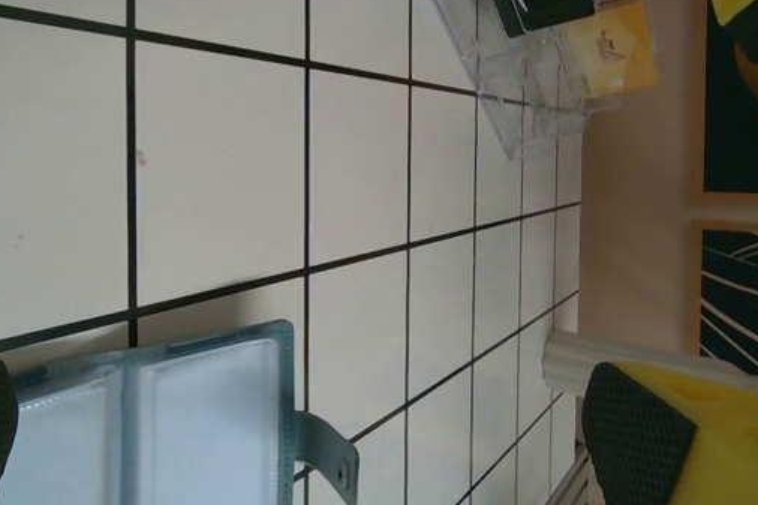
Input: If the card holder at (150,439) were shoved to the left across the picture, would it head toward the edge or the middle?
Output: The edge.
Input: Would it be wrong to say the gripper is to the left of the yellow-orange card at (608,51) in the wrist camera image?
Output: No.
